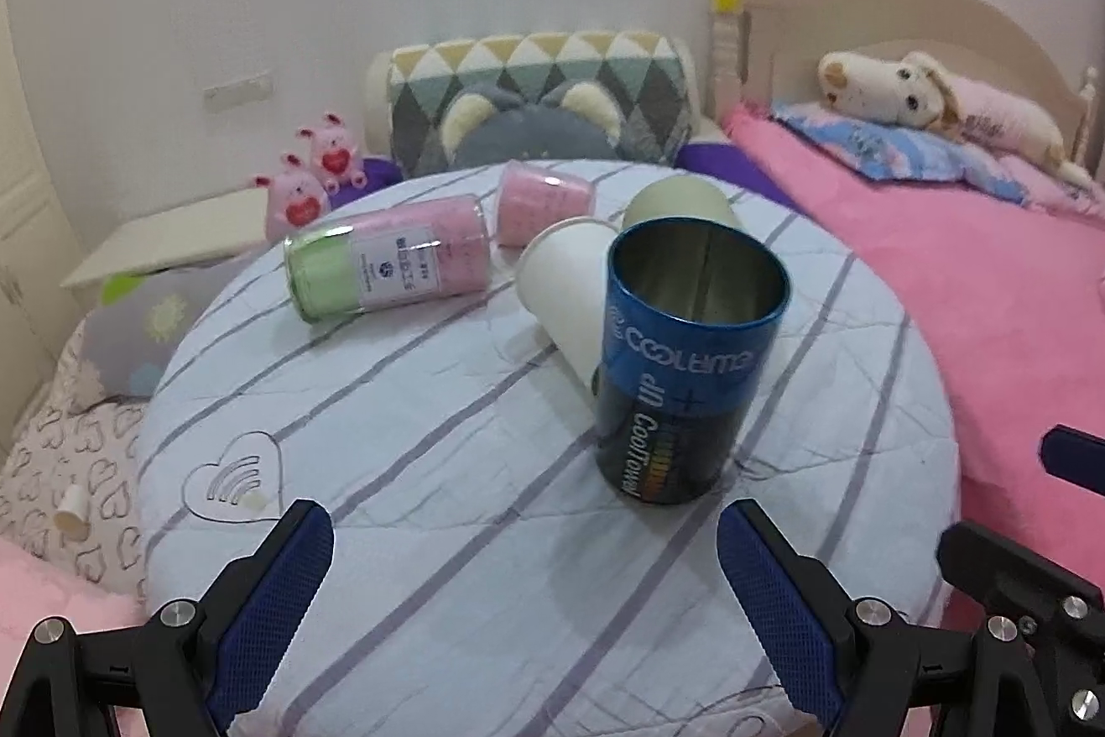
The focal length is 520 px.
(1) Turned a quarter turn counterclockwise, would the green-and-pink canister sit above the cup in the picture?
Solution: no
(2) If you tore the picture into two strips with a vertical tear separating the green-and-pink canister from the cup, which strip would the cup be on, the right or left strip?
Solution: right
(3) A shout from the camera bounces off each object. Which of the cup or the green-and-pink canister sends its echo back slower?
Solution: the green-and-pink canister
